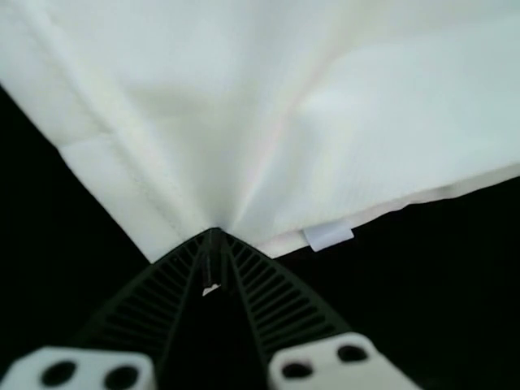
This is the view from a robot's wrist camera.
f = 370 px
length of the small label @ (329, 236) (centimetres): 2
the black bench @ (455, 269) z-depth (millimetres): 166
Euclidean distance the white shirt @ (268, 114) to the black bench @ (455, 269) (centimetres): 11
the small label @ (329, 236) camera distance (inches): 6
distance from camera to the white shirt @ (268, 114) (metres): 0.14
